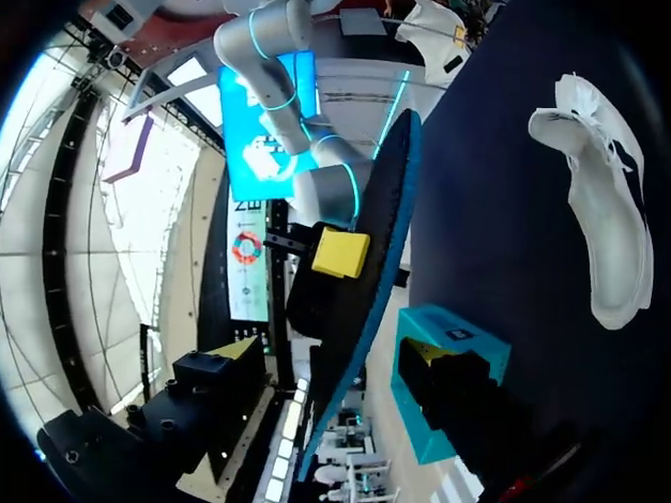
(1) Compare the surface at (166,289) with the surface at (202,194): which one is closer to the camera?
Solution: The surface at (166,289).
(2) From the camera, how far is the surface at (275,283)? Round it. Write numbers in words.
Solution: Twenty-three feet.
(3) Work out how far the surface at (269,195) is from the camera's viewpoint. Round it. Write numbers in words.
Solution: Five feet.
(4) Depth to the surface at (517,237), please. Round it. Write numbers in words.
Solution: One foot.
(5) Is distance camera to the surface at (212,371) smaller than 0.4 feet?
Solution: Yep.
